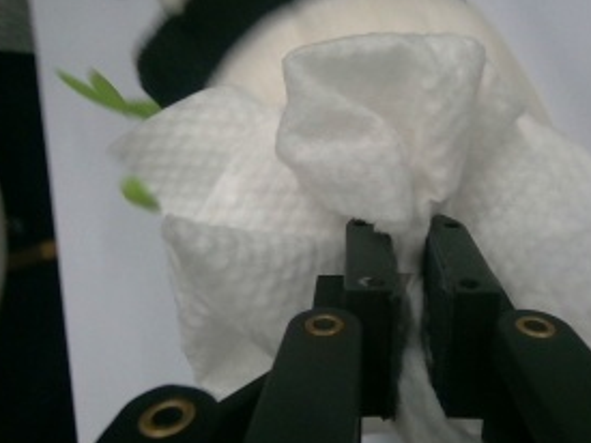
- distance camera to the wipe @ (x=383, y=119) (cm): 9
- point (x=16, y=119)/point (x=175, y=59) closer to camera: point (x=175, y=59)
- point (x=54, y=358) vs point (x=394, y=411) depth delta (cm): 24
